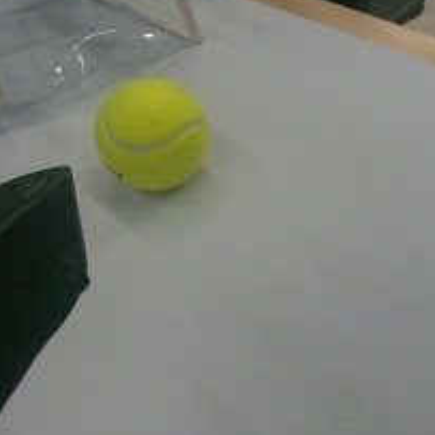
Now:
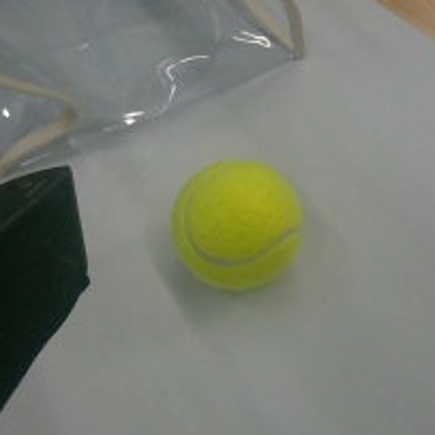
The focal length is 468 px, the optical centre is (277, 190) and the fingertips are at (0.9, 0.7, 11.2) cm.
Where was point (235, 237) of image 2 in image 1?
[148, 124]
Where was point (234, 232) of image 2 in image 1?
[147, 119]
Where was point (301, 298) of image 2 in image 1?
[221, 194]
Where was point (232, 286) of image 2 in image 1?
[155, 180]
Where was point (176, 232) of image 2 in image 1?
[99, 137]
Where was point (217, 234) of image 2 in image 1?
[132, 123]
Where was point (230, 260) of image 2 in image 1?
[147, 145]
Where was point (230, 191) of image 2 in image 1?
[139, 91]
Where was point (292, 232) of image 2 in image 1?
[199, 123]
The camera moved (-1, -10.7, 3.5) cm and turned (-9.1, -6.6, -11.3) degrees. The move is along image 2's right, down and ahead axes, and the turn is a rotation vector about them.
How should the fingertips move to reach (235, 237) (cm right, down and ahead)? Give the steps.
Match in image 1: (148, 124)
Lens distortion: small
With the camera's turn undone = (148, 124) rotated by (9.1, 6.6, 11.3) degrees = (223, 29)
Parallax in y = 29 - 237 = -208 px
Pixels from centre = 29 - 190 = -161 px
Depth = (focal length × move down - pixels from centre × move ahead) / parallax = (468 × (-10.7) - (-161) × 3.5) / (-208) = (-5007.6 - (-563.5)) / (-208) = -4444.1 / (-208) = 21.4 cm
Right of the camera = (x - centre x) × depth / focal length = (235 - 277) × 21.4 / 468 = -1.9 cm
Down from the camera = (y - centre y) × depth / focal length = (237 - 190) × 21.4 / 468 = 2.1 cm
From the fingertips = (right, down, depth) - fingertips = (-1.9, 2.1, 21.4) - (0.9, 0.7, 11.2) = (-2.8, 1.4, 10.2) cm
Between the fingers? no
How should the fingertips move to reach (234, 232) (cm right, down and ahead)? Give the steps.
Match in image 1: (147, 119)
Lens distortion: small
With the camera's turn undone = (147, 119) rotated by (9.1, 6.6, 11.3) degrees = (223, 24)
Parallax in y = 24 - 232 = -208 px
Pixels from centre = 24 - 190 = -166 px
Depth = (focal length × move down - pixels from centre × move ahead) / parallax = (468 × (-10.7) - (-166) × 3.5) / (-208) = (-5007.6 - (-581)) / (-208) = -4426.6 / (-208) = 21.3 cm
Right of the camera = (x - centre x) × depth / focal length = (234 - 277) × 21.3 / 468 = -2.0 cm
Down from the camera = (y - centre y) × depth / focal length = (232 - 190) × 21.3 / 468 = 1.9 cm
From the fingertips = (right, down, depth) - fingertips = (-2.0, 1.9, 21.3) - (0.9, 0.7, 11.2) = (-2.9, 1.2, 10.1) cm
Between the fingers? no
